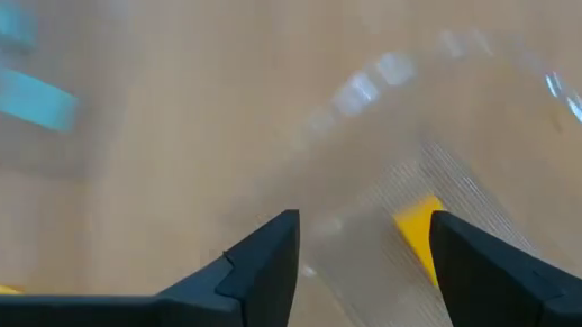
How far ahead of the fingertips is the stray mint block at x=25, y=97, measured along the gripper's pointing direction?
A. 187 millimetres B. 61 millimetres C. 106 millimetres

A. 187 millimetres

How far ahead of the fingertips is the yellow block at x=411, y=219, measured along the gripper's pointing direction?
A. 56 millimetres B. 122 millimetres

B. 122 millimetres

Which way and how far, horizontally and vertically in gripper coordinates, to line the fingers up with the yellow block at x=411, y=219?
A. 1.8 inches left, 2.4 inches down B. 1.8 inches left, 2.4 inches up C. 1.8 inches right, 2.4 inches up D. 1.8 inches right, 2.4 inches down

D. 1.8 inches right, 2.4 inches down

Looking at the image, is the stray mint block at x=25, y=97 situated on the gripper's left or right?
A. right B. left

B. left

